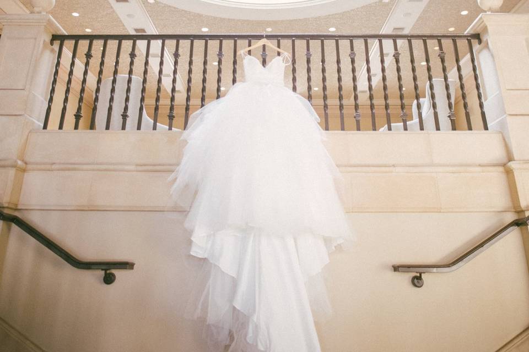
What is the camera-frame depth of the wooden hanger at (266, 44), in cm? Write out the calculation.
Edge pixels: (239, 53), (289, 54)
Physical span parallel to the image plane ≈ 37.9 cm
Span in the image = sqrt((289 - 239)^2 + (54 - 53)^2) = 50 px
Focal length ≈ 320 px
Depth = focal length * physical span / span in the image = 320 * 37.9 / 50 = 242.6 cm
